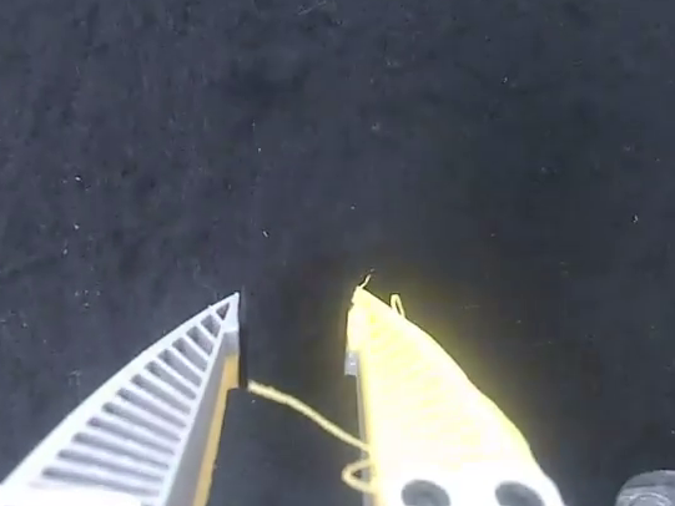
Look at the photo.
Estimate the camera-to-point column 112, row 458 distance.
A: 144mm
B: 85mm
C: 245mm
B
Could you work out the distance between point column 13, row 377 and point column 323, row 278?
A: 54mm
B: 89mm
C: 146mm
B
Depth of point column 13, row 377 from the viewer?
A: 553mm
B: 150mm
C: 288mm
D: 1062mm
B
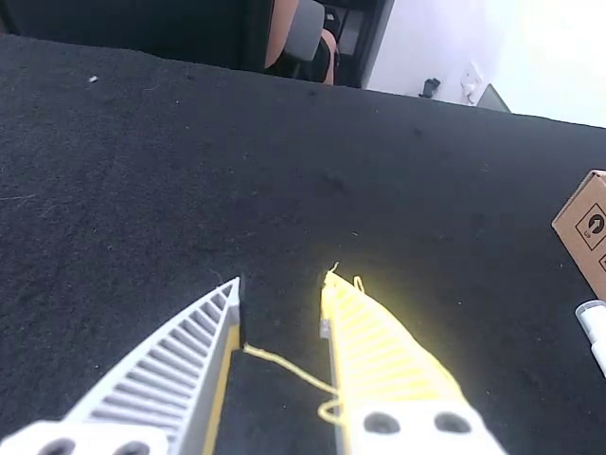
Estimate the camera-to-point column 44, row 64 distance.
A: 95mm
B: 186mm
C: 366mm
C
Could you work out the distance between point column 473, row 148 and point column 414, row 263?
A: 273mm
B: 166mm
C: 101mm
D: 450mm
B
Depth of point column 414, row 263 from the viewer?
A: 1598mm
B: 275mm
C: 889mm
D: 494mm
B
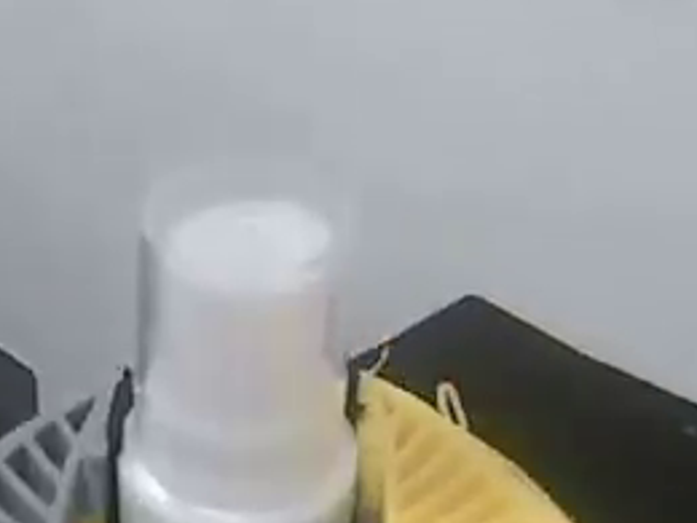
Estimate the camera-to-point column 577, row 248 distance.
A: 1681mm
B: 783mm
B
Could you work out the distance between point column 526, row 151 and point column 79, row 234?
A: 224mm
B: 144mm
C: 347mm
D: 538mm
D
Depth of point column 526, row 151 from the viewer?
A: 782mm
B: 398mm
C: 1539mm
A
